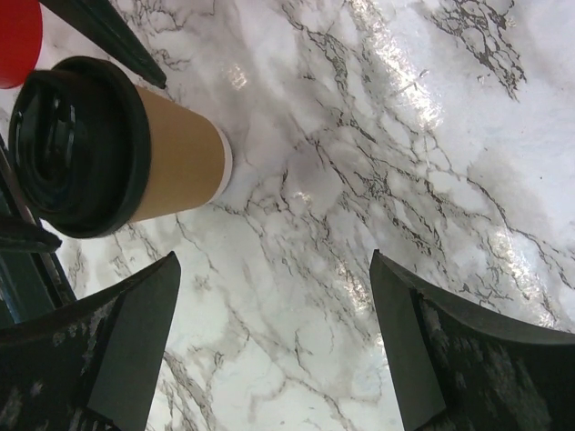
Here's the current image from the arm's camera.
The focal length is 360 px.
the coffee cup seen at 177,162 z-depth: 18.8 centimeters
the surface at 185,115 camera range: 20.2 centimeters
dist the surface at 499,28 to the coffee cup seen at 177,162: 18.1 centimeters
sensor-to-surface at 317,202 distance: 23.1 centimeters
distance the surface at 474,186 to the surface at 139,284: 17.6 centimeters
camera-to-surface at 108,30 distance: 12.2 centimeters
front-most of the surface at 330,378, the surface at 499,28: the surface at 499,28
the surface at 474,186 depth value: 19.6 centimeters
